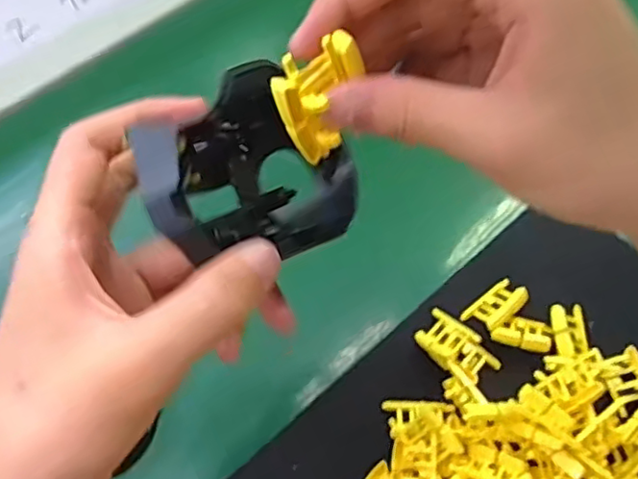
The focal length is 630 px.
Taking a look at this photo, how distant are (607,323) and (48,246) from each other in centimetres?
37.0

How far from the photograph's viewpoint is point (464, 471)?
36.3 centimetres

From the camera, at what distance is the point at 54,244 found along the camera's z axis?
20.1cm

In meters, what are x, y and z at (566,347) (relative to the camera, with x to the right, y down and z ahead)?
(0.159, 0.069, 0.402)

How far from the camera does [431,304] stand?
17.16 inches

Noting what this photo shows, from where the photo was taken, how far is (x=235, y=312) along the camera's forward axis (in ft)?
0.608

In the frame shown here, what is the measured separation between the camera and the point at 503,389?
0.408 meters

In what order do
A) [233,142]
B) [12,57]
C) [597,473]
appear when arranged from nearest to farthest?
[233,142] < [597,473] < [12,57]

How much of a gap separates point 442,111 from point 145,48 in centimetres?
41.5

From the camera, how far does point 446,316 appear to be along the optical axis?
1.374 feet

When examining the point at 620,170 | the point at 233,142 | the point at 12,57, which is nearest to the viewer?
the point at 620,170

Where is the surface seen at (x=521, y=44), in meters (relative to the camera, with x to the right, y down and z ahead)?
(0.061, -0.059, 0.190)

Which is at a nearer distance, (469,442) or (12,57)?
(469,442)

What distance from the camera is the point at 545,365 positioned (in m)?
0.399

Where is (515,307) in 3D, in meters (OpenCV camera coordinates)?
(0.131, 0.045, 0.419)

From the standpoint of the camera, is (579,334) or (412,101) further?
(579,334)

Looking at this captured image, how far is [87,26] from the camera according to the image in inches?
25.15

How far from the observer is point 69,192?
0.209m

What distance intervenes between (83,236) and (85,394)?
0.173 ft

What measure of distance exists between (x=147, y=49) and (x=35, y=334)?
40.6 cm

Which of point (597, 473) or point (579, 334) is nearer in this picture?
point (597, 473)

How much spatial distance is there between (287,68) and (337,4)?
2.6cm
